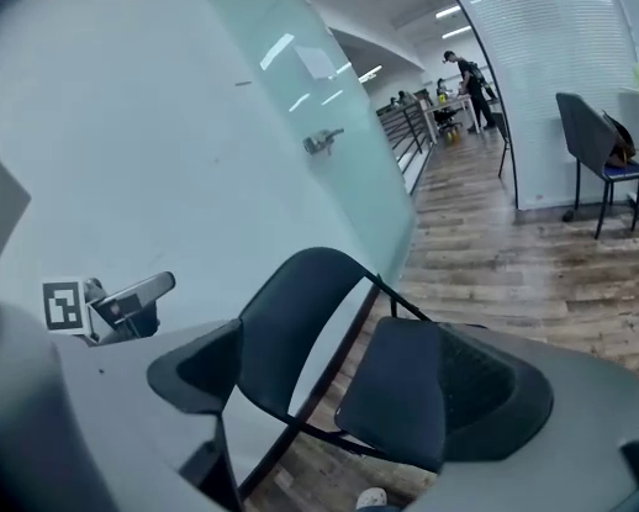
What depth does the camera see the surface at (358, 200) at? 103.4 cm
Work out which of the chair at (294, 320) and the surface at (458, 196) is closer to the camera. The chair at (294, 320)
Would you say the surface at (373, 233) lies more than 180 cm from where the camera is? No
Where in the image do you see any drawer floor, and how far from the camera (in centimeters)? I can't find the drawer floor in this picture.
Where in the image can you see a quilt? I can't find the quilt in this picture.
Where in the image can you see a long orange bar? I don't see the long orange bar anywhere in the frame.
